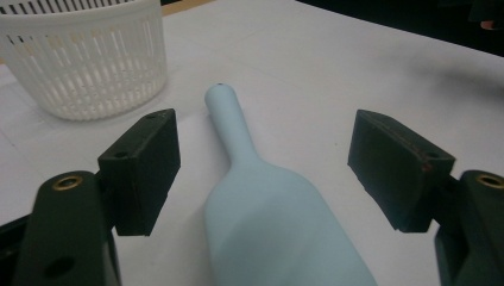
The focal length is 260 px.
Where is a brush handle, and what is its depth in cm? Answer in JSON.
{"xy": [221, 99], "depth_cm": 22.7}
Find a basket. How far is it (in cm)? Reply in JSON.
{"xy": [82, 55], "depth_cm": 19.6}
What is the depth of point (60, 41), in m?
0.19
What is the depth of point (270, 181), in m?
0.16
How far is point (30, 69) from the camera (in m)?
0.20
